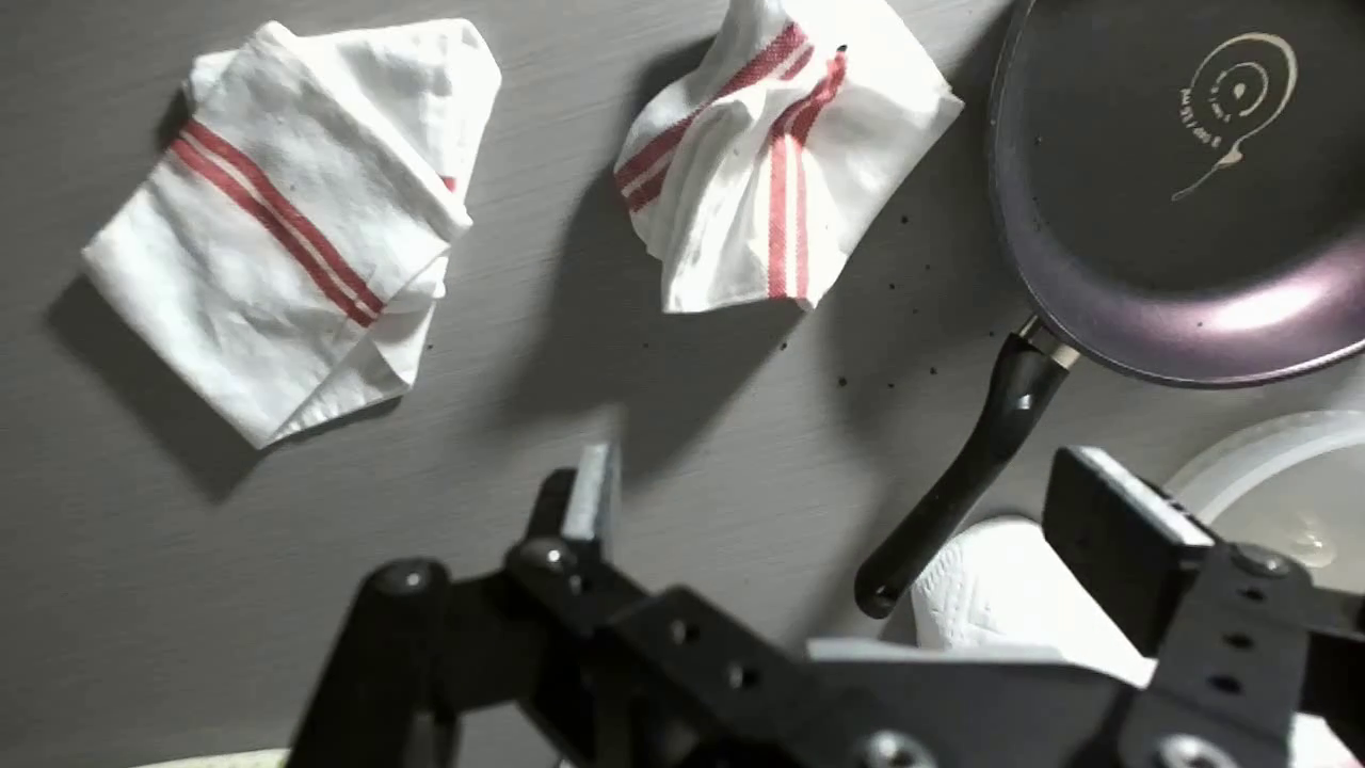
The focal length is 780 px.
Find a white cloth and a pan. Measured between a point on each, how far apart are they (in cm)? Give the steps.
White cloth: at (774, 147), depth: about 39.4 cm
Pan: at (1177, 131), depth: about 43.6 cm
Gap across the image: about 23.1 cm
Depth gap = 43.6 - 39.4 = 4.2 cm
Straight-line distance = sqrt(gap across the image^2 + depth gap^2) = sqrt(23.1^2 + 4.2^2) = 23.5 cm
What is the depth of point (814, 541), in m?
0.547
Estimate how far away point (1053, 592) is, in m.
0.450
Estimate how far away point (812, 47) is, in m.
0.361
